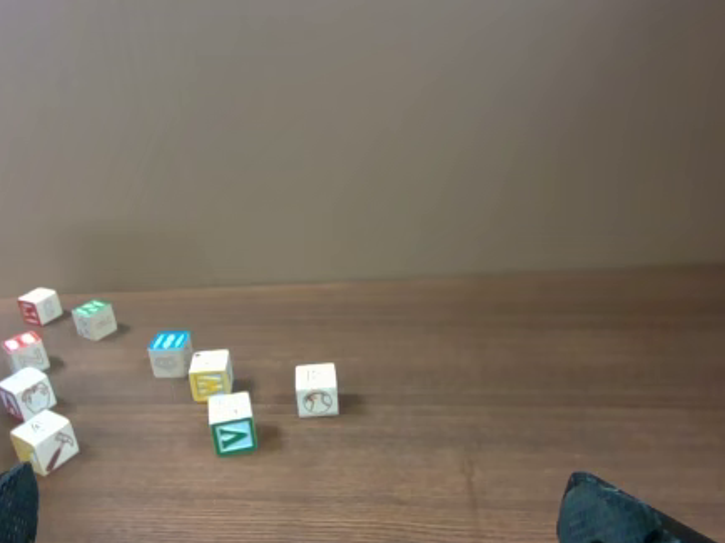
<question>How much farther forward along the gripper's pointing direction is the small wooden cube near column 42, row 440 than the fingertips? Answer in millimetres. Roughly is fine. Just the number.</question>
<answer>221</answer>
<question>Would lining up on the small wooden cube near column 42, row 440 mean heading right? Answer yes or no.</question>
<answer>No</answer>
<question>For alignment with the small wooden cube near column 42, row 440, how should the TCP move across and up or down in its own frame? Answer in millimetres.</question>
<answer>176 to the left and 168 down</answer>
